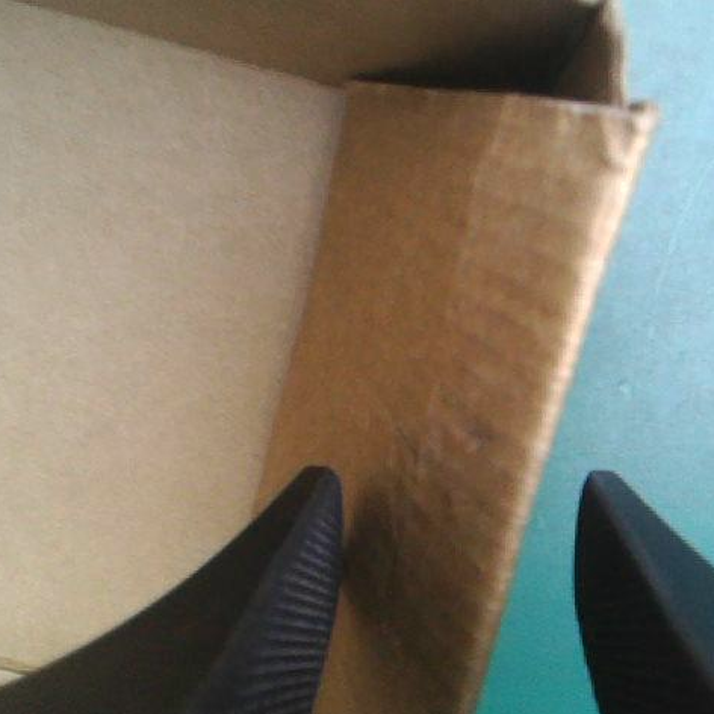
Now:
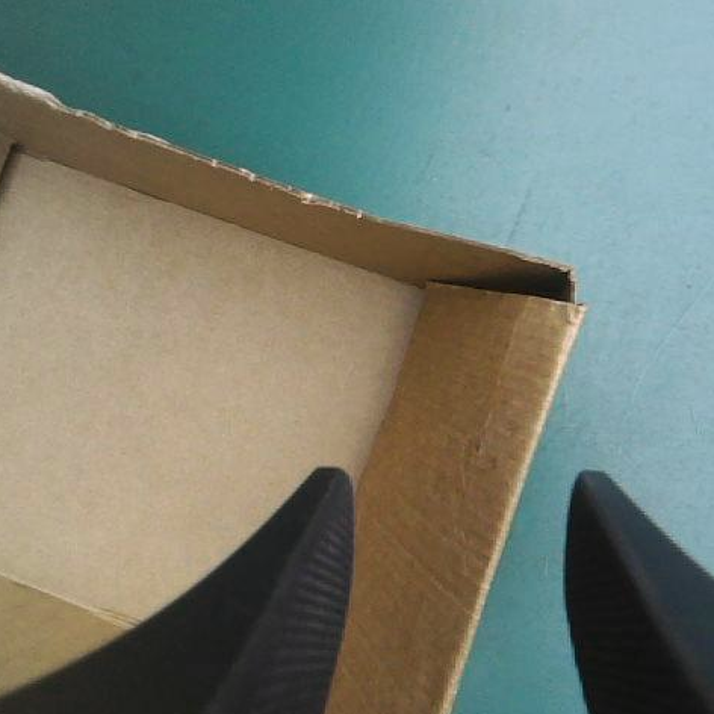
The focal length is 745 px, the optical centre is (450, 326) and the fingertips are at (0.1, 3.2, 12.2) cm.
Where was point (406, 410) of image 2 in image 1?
[320, 331]
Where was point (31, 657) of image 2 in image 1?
out of view
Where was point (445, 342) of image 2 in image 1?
[366, 204]
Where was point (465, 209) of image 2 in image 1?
out of view
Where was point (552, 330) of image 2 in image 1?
[565, 188]
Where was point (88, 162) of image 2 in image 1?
out of view
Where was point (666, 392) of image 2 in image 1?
out of view
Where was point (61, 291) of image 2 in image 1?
out of view
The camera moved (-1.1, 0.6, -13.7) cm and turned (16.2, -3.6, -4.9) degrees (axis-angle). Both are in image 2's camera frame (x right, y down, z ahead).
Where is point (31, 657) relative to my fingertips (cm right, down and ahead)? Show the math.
Match in image 1: out of view, so can't triangulate
Depth by eye: about 26.2 cm
Right of the camera: about -14.6 cm
Down from the camera: about 11.5 cm
Offset = (right, down, depth) - fingertips = (-14.6, 11.5, 26.2) - (0.1, 3.2, 12.2) = (-14.7, 8.3, 14.0) cm
Between the fingers? no
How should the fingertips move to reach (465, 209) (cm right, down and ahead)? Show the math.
Match in image 1: out of view, so can't triangulate
Depth by eye: about 32.7 cm
Right of the camera = (x - centre x) * depth / focal length = (465 - 450) * 32.7 / 745 = 0.7 cm
Down from the camera = (y - centre y) * depth / focal length = (209 - 326) * 32.7 / 745 = -5.1 cm
Offset = (right, down, depth) - fingertips = (0.7, -5.1, 32.7) - (0.1, 3.2, 12.2) = (0.6, -8.3, 20.5) cm
Between the fingers? no
